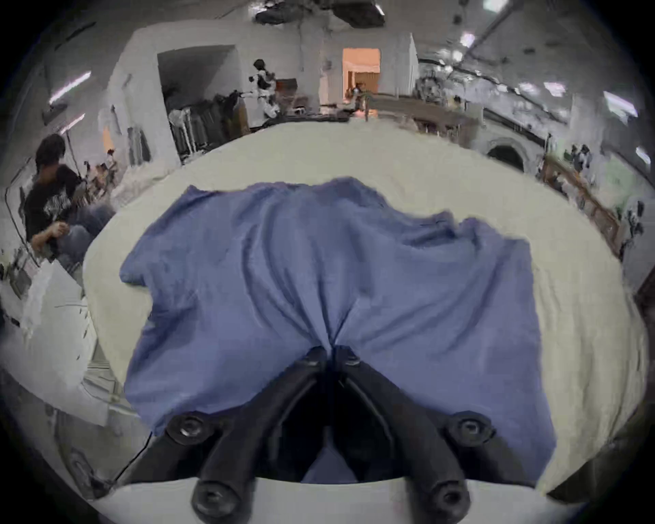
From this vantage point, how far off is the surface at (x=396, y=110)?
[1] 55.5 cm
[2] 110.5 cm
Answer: 2
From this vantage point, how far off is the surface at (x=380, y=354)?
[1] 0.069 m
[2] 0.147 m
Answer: 2
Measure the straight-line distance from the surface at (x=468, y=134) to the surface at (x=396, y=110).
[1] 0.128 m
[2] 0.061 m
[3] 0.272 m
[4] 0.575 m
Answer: 4
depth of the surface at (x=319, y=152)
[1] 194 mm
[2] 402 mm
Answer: 2
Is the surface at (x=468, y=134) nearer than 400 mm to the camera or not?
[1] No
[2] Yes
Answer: 1
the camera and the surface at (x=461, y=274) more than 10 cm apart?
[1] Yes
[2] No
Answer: 1
